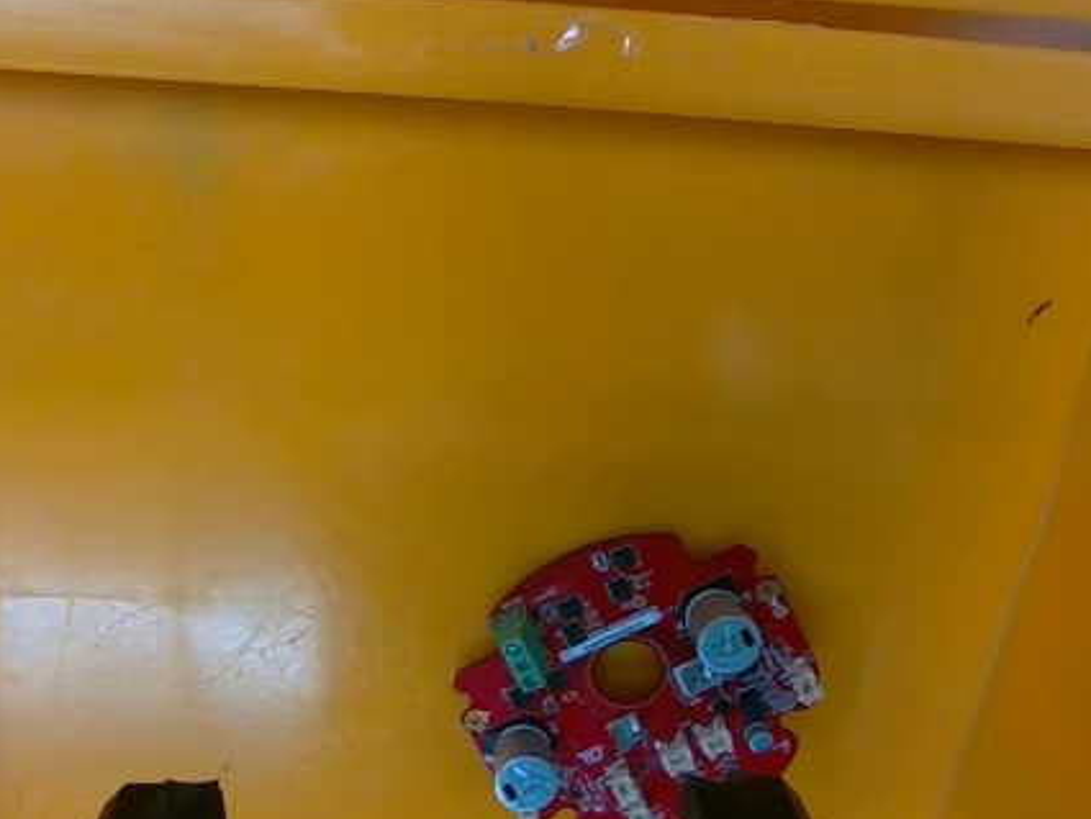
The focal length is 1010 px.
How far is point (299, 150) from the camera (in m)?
0.22
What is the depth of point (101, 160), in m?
0.21
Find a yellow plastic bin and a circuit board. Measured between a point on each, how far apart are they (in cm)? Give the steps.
Yellow plastic bin: at (304, 116), depth ≈ 21.5 cm
Circuit board: at (717, 671), depth ≈ 24.8 cm
Difference in the image plane ≈ 16.1 cm
Depth difference = 24.8 − 21.5 = 3.3 cm
Distance = √(difference in the image plane² + depth difference²) = √(16.1² + 3.3²) = 16.4 cm
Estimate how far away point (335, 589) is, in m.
0.26
